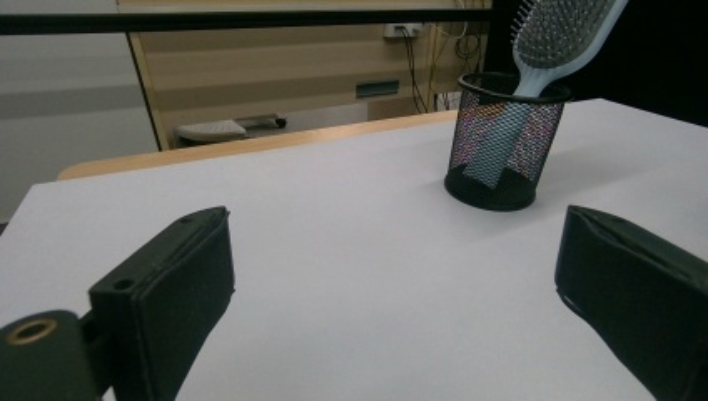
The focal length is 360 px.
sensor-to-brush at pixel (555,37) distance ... 28.9 centimeters
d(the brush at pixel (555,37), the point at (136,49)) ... 125.8 centimeters
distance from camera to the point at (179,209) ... 30.6 centimeters
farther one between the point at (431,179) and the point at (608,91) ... the point at (608,91)
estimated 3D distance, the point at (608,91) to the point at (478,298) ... 114.6 centimeters
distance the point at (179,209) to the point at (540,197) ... 32.0 centimeters
